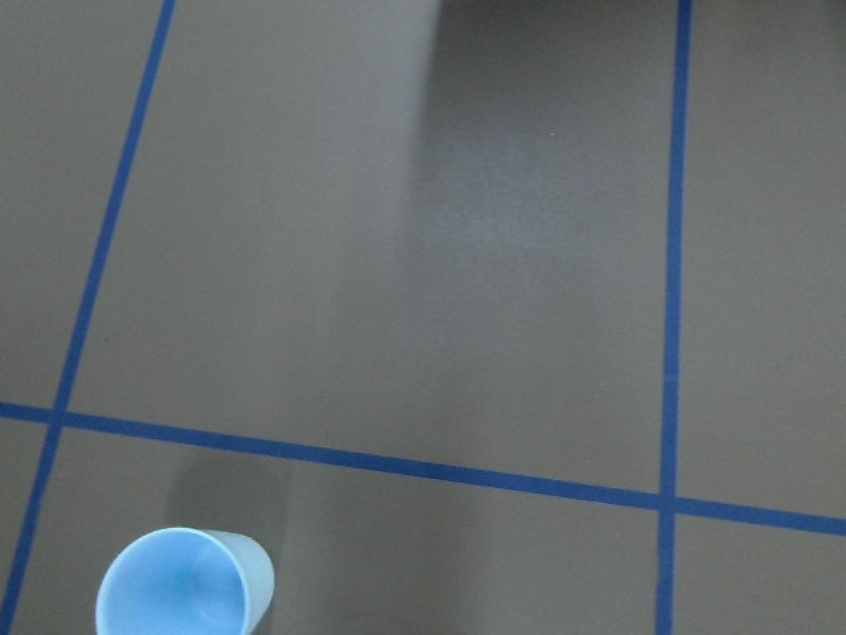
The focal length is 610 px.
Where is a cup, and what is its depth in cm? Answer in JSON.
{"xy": [183, 581], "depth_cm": 37.6}
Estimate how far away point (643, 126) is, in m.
0.44
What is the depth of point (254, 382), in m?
0.41
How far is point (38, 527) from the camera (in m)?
0.39
